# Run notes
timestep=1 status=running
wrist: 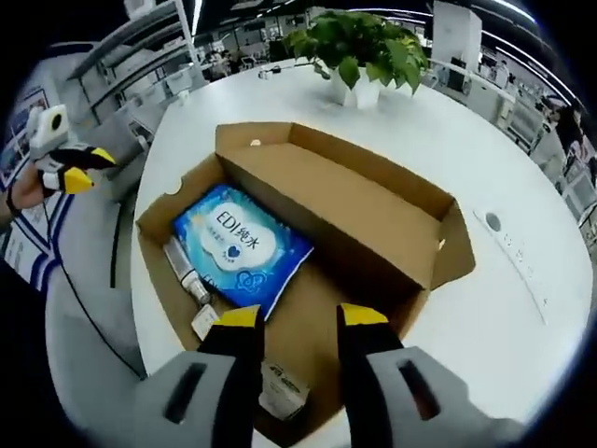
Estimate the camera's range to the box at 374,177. ~261 millimetres
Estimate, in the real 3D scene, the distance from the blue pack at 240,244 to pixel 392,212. ~174 millimetres
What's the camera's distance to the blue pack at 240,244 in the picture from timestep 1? ~220 millimetres
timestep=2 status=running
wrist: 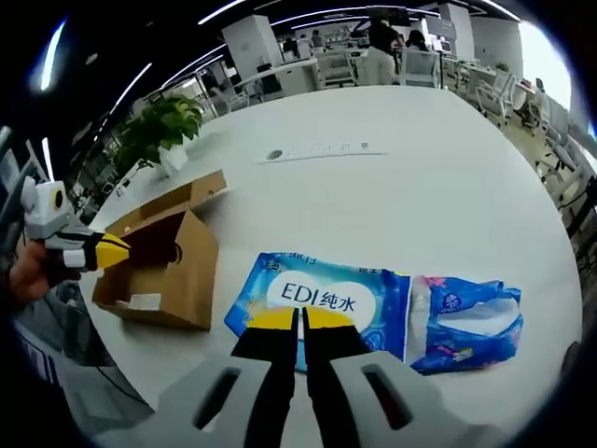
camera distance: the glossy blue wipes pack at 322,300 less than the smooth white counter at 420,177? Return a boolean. true
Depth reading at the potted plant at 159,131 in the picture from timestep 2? ~467 millimetres
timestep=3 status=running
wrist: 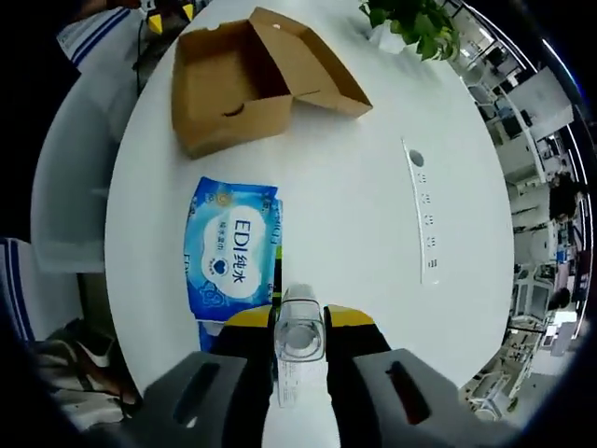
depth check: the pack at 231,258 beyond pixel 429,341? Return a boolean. false
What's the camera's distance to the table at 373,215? ~295 millimetres
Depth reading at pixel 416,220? ~309 millimetres
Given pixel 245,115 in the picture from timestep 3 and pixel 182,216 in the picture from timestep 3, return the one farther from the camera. pixel 182,216 in the picture from timestep 3
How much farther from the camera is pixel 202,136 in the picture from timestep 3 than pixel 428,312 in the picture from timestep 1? 47 millimetres
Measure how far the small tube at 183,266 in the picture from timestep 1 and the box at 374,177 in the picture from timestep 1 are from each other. ~284 millimetres
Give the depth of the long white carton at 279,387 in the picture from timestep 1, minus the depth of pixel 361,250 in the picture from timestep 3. -139 millimetres
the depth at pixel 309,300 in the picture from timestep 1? ~199 millimetres
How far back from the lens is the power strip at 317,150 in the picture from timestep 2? ~415 millimetres
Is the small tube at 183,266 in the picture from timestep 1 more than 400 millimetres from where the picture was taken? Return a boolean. false
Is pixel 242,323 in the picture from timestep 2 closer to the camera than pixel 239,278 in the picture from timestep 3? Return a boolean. true
